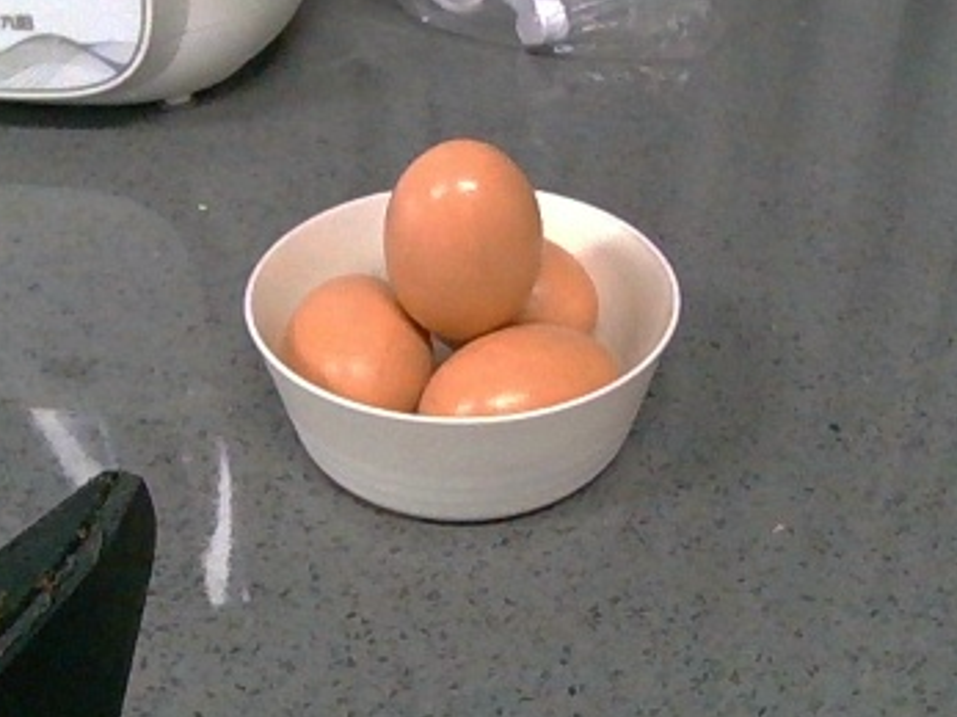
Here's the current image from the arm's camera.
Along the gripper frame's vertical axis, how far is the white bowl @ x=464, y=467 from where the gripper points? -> down: 10.8 cm
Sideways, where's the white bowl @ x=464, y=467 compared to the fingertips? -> left: 1.4 cm
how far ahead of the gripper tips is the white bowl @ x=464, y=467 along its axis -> 13.0 cm
